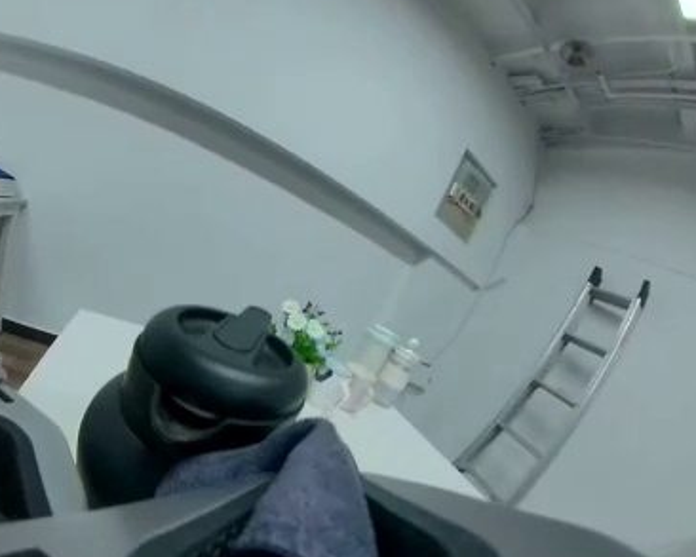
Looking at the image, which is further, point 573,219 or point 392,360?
point 573,219

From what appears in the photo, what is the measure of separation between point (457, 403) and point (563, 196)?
194.4 cm

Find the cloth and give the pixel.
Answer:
(318, 514)

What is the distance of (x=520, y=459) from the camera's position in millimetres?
1533

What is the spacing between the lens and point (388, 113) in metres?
1.647

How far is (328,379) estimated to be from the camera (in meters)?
0.552

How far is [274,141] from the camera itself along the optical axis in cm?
138.7

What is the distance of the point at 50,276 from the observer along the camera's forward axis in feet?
3.545

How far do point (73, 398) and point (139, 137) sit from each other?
1.443m

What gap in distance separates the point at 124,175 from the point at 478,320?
2.614 m

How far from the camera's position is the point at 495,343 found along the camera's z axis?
211.8 centimetres

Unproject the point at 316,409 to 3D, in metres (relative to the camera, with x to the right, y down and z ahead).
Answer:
(-0.061, 0.269, 0.547)

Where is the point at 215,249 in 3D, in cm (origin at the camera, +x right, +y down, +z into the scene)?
(-71.7, -17.4, 148.9)

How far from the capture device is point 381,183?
67.95 inches

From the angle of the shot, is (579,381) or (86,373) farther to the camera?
(579,381)

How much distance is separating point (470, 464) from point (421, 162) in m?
2.081

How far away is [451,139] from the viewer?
190.5 centimetres

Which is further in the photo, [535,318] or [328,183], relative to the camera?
[535,318]
